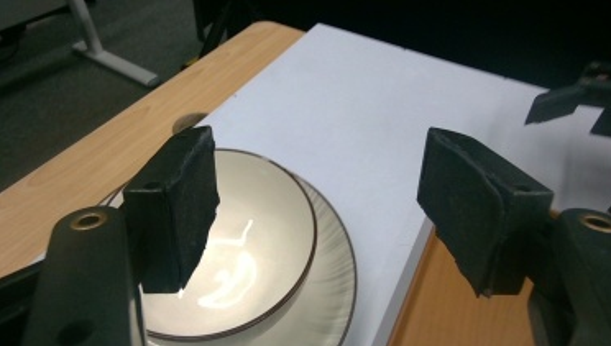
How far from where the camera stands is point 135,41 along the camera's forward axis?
1.744 meters

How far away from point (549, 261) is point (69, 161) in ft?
1.255

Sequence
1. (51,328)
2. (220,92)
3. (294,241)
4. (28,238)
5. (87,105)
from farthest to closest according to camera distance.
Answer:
1. (87,105)
2. (220,92)
3. (28,238)
4. (294,241)
5. (51,328)

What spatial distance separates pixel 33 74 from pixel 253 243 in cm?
181.5

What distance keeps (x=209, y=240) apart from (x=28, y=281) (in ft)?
0.646

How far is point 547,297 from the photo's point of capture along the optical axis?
0.072m

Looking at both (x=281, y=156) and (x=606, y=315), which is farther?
(x=281, y=156)

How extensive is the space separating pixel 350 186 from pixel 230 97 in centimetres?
16.8

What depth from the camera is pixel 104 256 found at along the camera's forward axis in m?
0.061

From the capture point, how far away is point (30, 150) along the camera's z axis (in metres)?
1.242

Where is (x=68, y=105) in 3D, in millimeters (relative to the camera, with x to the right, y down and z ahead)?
(-971, -275, 1414)

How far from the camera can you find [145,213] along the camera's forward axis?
0.241 feet

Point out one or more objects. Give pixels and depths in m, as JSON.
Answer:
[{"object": "saucer", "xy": [327, 317], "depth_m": 0.212}]

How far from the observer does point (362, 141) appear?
0.345 meters

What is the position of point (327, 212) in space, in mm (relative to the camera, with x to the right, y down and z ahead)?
(15, 28, 252)

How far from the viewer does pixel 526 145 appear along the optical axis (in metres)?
0.356

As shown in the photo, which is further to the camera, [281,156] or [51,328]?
[281,156]

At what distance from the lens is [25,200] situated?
29.9 cm
